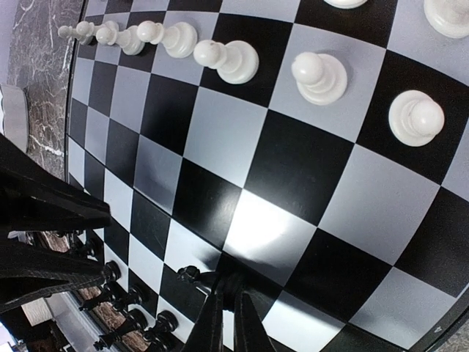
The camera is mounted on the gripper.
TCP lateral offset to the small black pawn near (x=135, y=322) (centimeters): 7.1 to the left
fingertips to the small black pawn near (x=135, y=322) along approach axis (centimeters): 3.6
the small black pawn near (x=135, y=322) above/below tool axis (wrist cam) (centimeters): 8.4 down
